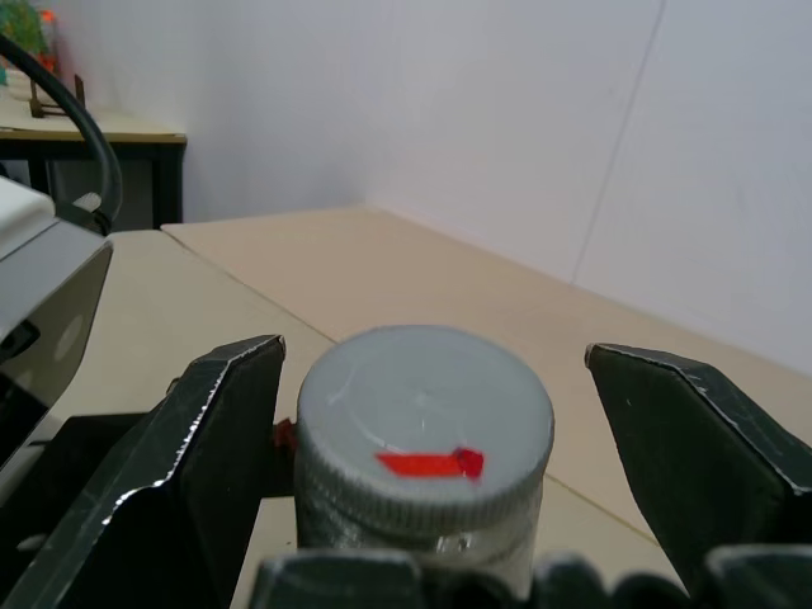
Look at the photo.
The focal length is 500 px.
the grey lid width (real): 0.042 m
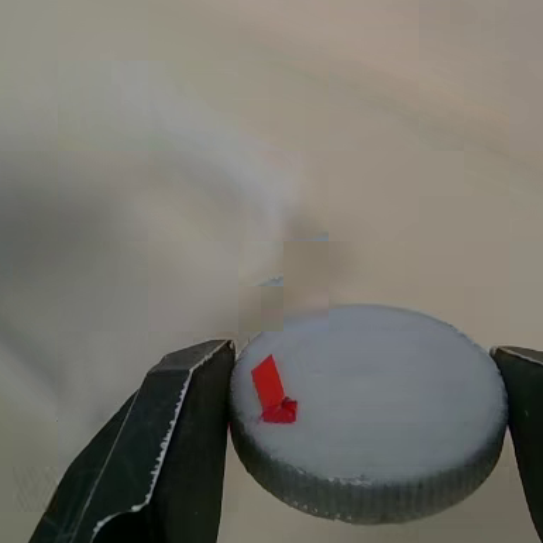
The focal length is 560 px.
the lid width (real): 0.043 m
